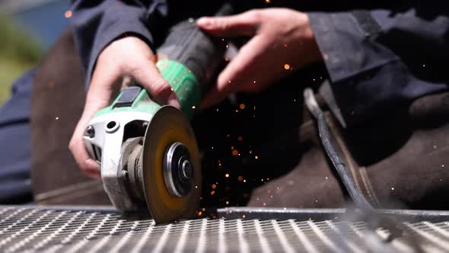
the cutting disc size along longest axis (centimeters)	11.1
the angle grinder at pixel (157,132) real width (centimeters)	10.3
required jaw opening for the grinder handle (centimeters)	7.5
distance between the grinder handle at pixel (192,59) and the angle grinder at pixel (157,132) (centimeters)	16.8
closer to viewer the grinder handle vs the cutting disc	cutting disc
